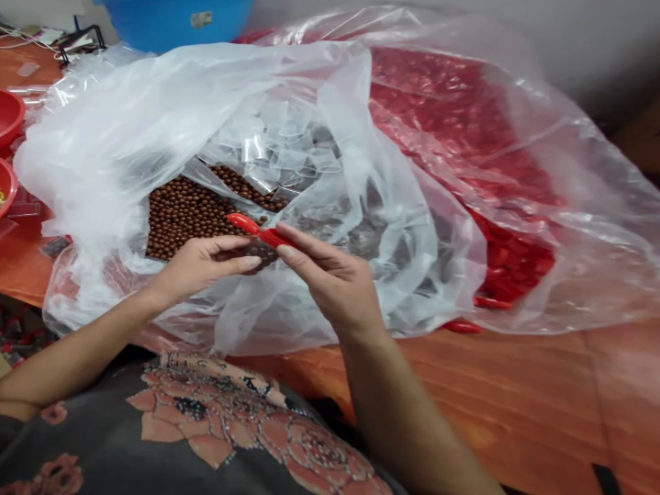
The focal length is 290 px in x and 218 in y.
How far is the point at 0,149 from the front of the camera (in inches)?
12.18

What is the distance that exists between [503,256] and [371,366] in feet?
1.243

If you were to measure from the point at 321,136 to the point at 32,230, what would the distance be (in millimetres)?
542

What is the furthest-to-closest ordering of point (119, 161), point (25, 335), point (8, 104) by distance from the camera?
point (25, 335), point (8, 104), point (119, 161)

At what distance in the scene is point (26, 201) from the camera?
338 millimetres

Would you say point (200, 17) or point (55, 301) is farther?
point (200, 17)

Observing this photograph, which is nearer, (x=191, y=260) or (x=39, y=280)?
(x=191, y=260)

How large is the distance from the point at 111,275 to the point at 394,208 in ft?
1.279

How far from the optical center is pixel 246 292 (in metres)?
0.348

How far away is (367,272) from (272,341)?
164 mm

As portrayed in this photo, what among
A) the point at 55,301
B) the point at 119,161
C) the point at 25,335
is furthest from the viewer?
the point at 25,335

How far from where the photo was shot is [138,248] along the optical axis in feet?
1.191

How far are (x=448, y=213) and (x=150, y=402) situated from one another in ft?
1.490

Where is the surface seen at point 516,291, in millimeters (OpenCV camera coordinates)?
(239, 79, 640)

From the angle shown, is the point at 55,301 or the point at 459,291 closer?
the point at 55,301

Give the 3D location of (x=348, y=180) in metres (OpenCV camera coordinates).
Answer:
(0.025, -0.123, 0.463)

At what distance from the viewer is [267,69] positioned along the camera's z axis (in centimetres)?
36.0

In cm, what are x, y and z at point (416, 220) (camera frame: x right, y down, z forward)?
(9.1, -4.4, 44.4)

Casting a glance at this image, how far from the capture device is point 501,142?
757 mm

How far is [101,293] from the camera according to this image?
30.2cm

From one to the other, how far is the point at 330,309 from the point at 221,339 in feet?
0.500

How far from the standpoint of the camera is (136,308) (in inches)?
9.29

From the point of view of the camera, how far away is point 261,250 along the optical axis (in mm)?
317
